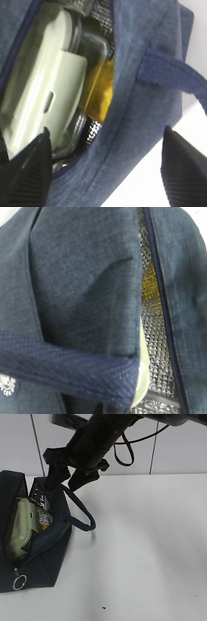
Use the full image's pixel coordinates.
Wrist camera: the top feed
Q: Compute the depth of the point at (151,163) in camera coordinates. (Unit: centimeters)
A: Looks like 29.7 centimeters.
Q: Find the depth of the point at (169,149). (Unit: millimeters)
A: 106 millimeters or so.
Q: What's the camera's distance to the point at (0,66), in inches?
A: Its depth is about 7.4 inches.
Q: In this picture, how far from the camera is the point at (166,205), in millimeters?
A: 291 millimeters, roughly.
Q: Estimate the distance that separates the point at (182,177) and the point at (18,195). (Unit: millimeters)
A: I get 57 millimeters.
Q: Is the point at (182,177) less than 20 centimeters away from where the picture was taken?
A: yep
